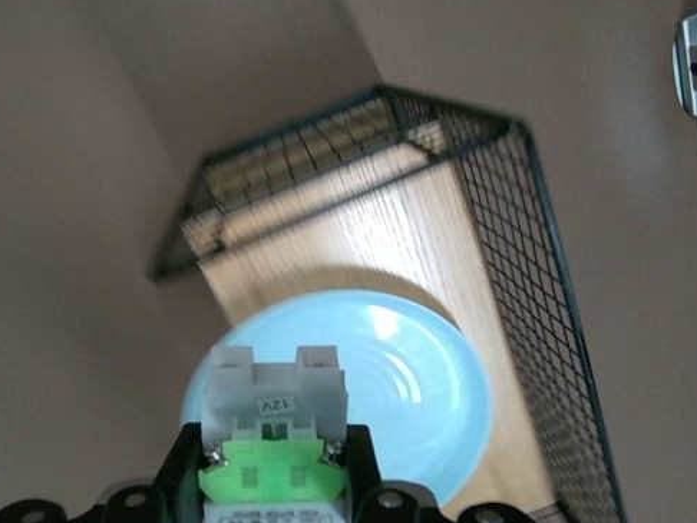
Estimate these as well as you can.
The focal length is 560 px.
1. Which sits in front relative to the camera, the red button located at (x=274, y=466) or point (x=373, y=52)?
The red button located at (x=274, y=466) is closer.
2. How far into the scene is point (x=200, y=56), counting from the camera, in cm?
Roughly 41.1 cm.
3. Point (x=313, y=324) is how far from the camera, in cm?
Point (x=313, y=324) sits about 32.1 cm away.
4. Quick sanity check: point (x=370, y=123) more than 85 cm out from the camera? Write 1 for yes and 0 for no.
0
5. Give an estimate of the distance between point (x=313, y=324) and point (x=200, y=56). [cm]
roughly 22.9 cm
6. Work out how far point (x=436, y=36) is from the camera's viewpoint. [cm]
Roughly 43.1 cm.
